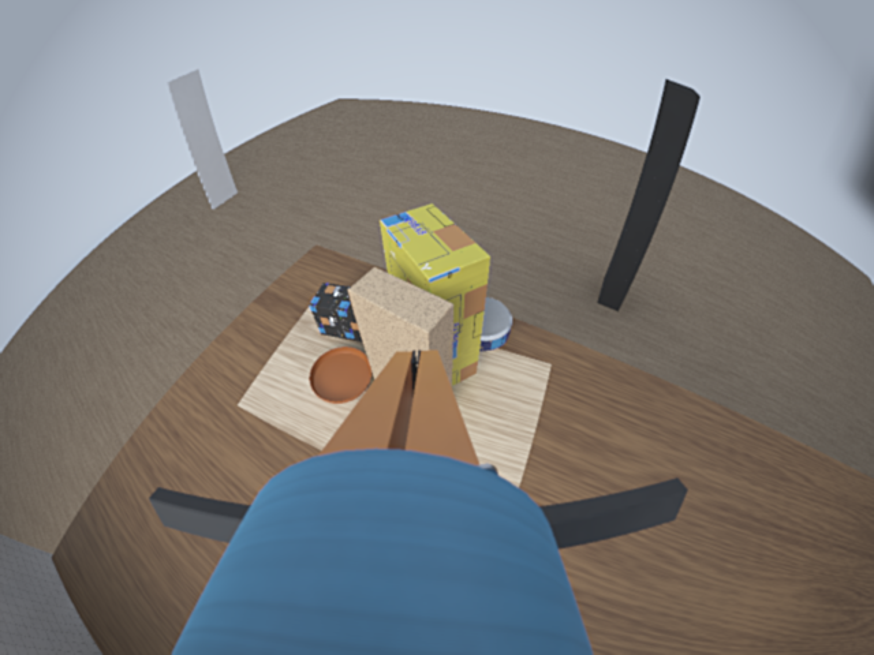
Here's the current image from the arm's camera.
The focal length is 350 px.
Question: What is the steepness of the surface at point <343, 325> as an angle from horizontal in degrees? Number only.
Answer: 90

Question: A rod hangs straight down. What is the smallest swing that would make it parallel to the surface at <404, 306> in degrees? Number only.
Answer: 90

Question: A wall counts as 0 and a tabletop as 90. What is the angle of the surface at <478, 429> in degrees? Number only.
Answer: 90

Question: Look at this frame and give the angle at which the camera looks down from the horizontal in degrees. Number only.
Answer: 50

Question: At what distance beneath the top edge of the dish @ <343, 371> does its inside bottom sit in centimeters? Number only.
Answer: 1.0

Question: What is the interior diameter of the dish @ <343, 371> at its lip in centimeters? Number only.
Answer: 9.1

